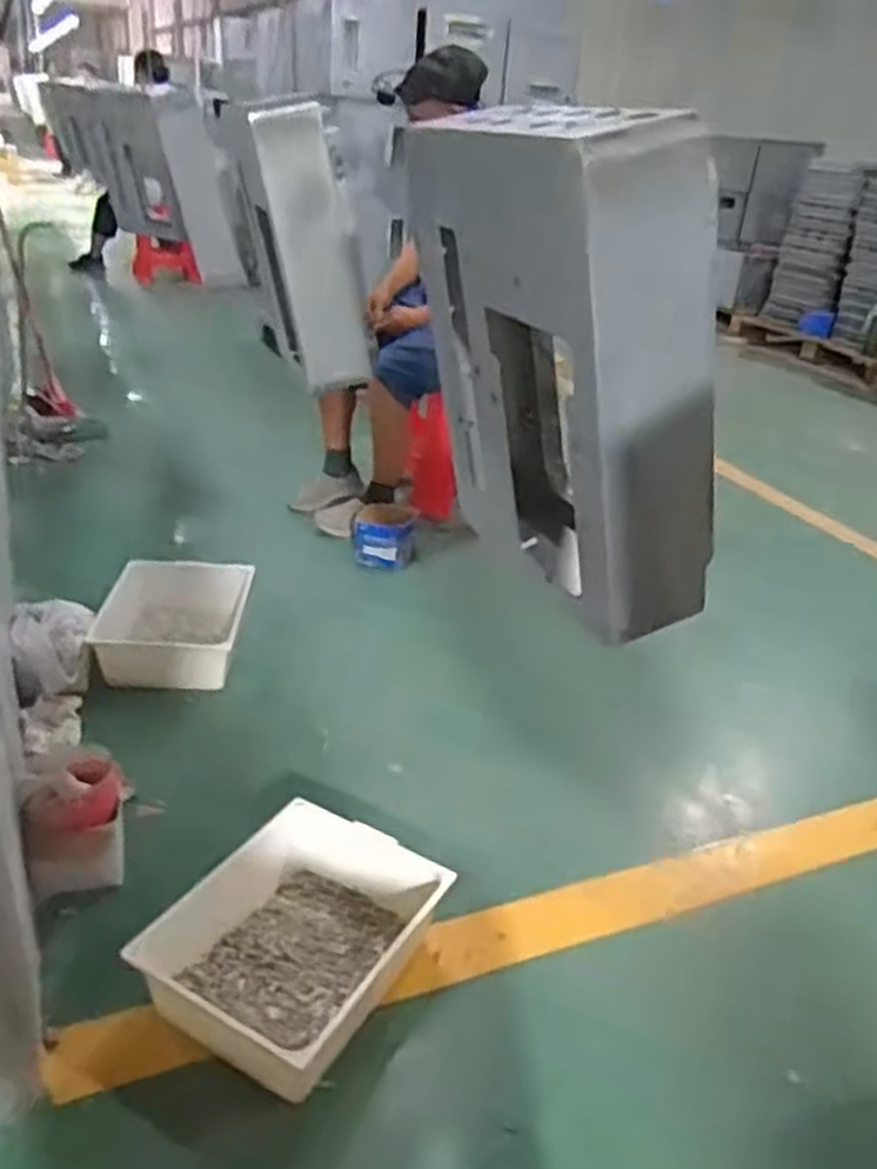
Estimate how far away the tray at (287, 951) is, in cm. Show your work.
Edge pixels: (361, 822), (205, 1048)
Physical size ≈ 37.0 cm
Size in the image = sqrt((361 - 205)^2 + (1048 - 822)^2) = 275 px
Focal length ≈ 910 px
Depth = focal length * physical size / size in the image = 910 * 37.0 / 275 = 122.4 cm
